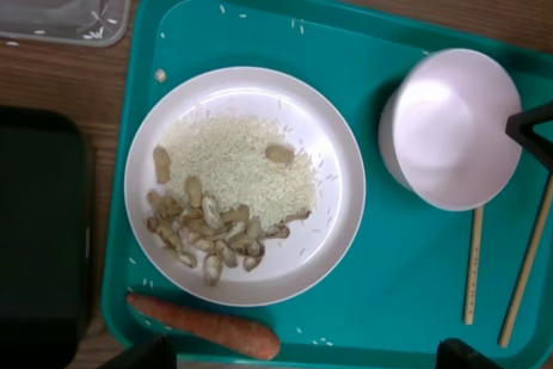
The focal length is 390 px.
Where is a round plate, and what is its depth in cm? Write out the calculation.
Location: (256, 91)
Endpoints: (124, 186), (364, 186)
Size in pixels = 364 - 124 = 240 px
Real size: about 18.7 cm
Depth = focal length * real size / size in pixels = 390 * 18.7 / 240 = 30.4 cm
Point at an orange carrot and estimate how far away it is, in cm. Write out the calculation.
Location: (238, 333)
Endpoints: (127, 297), (280, 348)
Size in pixels = sqrt((280 - 127)^2 + (348 - 297)^2) = 161 px
Real size: about 12.7 cm
Depth = focal length * real size / size in pixels = 390 * 12.7 / 161 = 30.8 cm
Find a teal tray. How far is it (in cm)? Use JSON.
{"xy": [381, 309], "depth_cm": 35.1}
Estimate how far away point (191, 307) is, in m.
0.311
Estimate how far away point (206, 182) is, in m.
0.301
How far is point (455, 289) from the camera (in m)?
0.363
